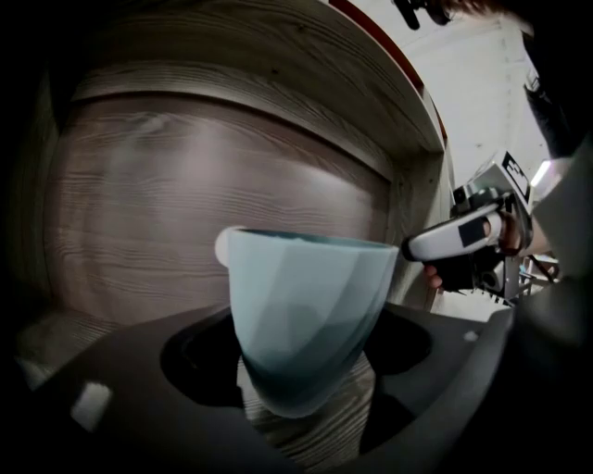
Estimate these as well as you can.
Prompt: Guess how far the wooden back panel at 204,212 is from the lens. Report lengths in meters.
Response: Around 0.125 m

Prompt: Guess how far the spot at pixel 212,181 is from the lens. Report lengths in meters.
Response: Around 0.126 m

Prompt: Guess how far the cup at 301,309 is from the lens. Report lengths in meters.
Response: Around 0.064 m

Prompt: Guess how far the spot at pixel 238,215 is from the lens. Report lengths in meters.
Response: Around 0.143 m

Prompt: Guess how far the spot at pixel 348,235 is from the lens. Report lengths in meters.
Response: Around 0.228 m

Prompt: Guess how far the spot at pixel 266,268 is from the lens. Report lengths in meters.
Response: Around 0.063 m

